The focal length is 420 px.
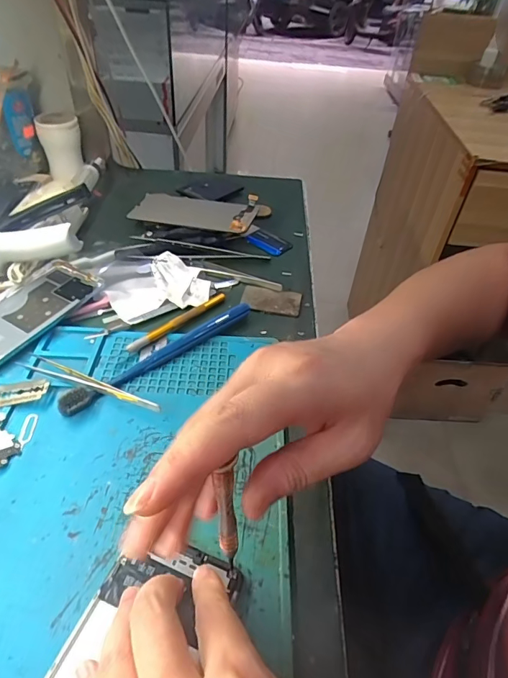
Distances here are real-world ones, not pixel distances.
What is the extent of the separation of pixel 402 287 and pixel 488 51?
0.981 metres

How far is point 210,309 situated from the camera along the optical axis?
0.417 metres

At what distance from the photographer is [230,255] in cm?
47.4

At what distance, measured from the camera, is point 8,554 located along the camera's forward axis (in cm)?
25.1

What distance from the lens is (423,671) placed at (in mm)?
390

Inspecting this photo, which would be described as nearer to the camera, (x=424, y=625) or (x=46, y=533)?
(x=46, y=533)

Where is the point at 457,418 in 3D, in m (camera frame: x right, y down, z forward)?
(0.603, 0.236, 1.255)

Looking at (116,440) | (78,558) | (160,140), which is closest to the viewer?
(78,558)

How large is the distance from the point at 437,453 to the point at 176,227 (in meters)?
0.992

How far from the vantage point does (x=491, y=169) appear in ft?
2.307

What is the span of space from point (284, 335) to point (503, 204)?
0.578 m

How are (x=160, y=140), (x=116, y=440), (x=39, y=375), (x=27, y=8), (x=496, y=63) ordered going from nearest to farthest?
(x=116, y=440) → (x=39, y=375) → (x=27, y=8) → (x=496, y=63) → (x=160, y=140)

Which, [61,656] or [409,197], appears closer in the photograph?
[61,656]

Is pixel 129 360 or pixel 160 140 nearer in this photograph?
pixel 129 360

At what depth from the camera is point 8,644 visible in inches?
8.62

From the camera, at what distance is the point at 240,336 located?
0.398m

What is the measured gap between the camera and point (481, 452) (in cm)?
115.9

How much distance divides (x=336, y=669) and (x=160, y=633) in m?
0.112

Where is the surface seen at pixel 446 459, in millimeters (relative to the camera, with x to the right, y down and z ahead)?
(521, 327, 1146)

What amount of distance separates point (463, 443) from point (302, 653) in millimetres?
1112

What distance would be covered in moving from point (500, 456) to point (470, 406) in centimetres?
15.2

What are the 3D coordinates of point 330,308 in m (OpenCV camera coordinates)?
(0.281, -0.112, 1.552)

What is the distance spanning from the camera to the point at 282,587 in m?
0.246
